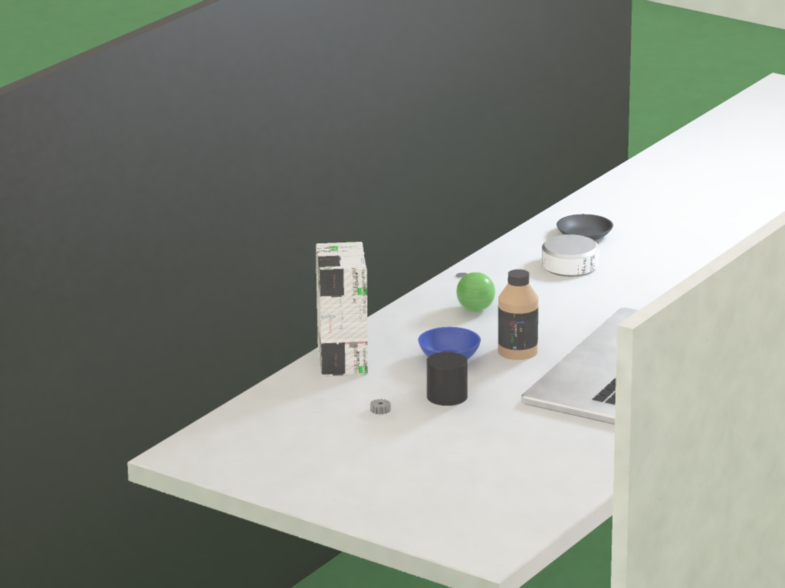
[request] What distance separates the box at pixel (x=342, y=308) from the camera?
[reply] 13.0 feet
[request] What distance separates the can at pixel (x=569, y=255) from the camera?
[reply] 14.0 feet
[request] What distance separates the gear at pixel (x=380, y=406) from the camera?
[reply] 12.7 feet
[request] What distance separates the surface at (x=313, y=326) from the camera?
[reply] 15.1 feet
[request] What distance separates the bottle at pixel (x=518, y=318) from the camera?
[reply] 13.1 feet
[request] What distance separates the surface at (x=534, y=404) from the camera?
[reply] 12.8 feet
[request] Give me the depth of the surface at (x=777, y=72).
[reply] 22.8 feet
